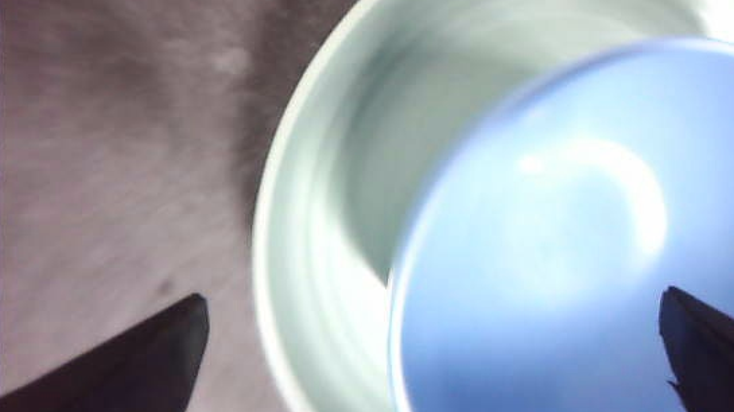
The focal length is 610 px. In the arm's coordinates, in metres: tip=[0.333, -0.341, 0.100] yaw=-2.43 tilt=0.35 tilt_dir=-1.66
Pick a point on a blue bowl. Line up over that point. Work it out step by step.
Blue bowl: pixel (686, 163)
Going straight down, the gripper lands at: (410, 265)
Offset right in the image ≈ 0.095 m
Offset up in the image ≈ 0.020 m
Image right, in the arm's axes = (cos(yaw), sin(yaw)) = (cos(-2.43), sin(-2.43)) = (-0.757, -0.653)
Image up, in the arm's axes = (-sin(yaw), cos(yaw)) = (0.653, -0.757)
Move = offset right × image right + offset up × image up = 0.095 × (-0.757, -0.653) + 0.020 × (0.653, -0.757) = (-0.059, -0.077) m
New position = tip + move = (0.333, -0.341) + (-0.059, -0.077) = (0.274, -0.418) m
Distance to move = √((-0.059)² + (-0.077)²) = 0.097 m
Lined up before the move (within 0.02 m)? 0.097 ≥ 0.02, so no
